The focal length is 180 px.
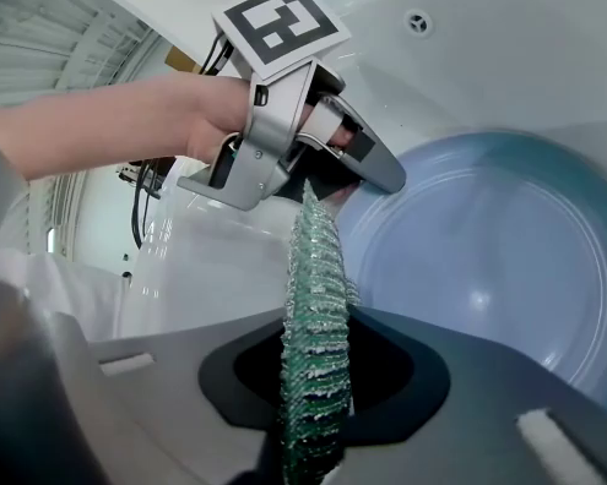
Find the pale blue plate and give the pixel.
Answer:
[514, 266]

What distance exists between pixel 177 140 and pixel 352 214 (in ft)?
0.505

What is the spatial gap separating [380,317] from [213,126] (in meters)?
0.155

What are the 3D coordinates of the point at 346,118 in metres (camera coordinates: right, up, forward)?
(0.026, 0.081, 0.101)

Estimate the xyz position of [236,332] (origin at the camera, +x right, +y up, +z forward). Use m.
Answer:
(-0.030, -0.040, 0.078)

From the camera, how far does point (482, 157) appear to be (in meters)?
0.104

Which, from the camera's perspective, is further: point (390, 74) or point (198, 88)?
point (390, 74)

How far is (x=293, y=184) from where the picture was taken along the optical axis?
16.3 cm

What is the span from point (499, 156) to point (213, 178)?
22.9cm

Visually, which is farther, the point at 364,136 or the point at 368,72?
the point at 368,72

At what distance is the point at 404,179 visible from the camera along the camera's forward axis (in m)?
0.138

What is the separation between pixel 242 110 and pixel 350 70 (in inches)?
6.78

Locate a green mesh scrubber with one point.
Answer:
(310,314)

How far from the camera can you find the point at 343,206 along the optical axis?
0.163 m

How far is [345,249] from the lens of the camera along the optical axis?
0.167 metres

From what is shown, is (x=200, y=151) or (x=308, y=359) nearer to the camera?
(x=308, y=359)

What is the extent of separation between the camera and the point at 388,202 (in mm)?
154

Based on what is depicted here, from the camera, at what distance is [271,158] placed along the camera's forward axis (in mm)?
108

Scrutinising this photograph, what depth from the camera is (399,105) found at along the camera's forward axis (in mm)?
160
